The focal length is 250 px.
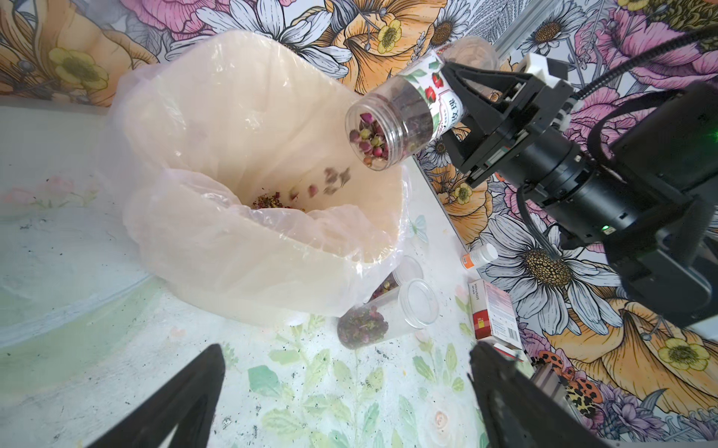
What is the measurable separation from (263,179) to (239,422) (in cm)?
29.6

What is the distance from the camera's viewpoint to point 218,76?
0.758ft

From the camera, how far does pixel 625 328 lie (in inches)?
22.29

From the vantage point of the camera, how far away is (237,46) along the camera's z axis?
0.791ft

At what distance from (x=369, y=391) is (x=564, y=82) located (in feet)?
1.449

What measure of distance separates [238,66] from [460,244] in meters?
0.689

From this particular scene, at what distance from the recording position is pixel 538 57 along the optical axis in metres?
0.271

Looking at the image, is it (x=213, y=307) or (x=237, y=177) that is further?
(x=237, y=177)

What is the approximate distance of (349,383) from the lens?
393mm

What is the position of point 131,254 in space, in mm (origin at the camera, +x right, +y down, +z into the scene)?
(-291, 47, 333)

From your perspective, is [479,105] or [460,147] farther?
[460,147]

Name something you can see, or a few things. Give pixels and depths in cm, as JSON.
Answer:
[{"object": "labelled jar", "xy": [392, 124], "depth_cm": 21.6}, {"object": "bag-lined bin", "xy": [233, 116], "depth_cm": 28.0}]

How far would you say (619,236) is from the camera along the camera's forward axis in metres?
0.218

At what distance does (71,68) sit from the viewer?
0.371 m

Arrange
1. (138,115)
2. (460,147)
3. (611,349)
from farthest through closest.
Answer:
(611,349), (460,147), (138,115)

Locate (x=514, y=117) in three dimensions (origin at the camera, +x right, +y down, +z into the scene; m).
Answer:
(0.143, -0.082, 0.221)

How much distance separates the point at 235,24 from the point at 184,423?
50.9 centimetres

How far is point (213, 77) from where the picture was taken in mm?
224
